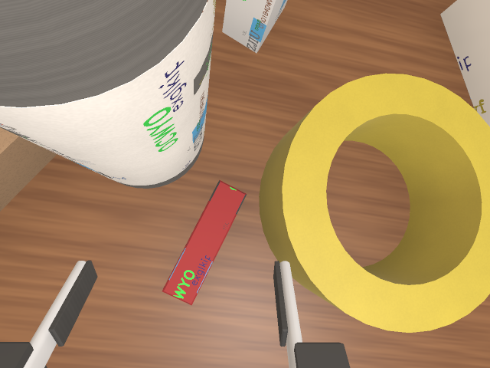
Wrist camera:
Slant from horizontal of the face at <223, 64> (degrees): 0°
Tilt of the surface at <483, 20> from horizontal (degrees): 90°
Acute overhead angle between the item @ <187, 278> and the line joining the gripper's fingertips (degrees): 64°
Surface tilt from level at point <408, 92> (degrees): 0°
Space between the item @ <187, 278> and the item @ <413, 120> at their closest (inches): 0.3 in
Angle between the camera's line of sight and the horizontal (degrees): 79°
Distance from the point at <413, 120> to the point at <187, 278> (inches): 5.3 in
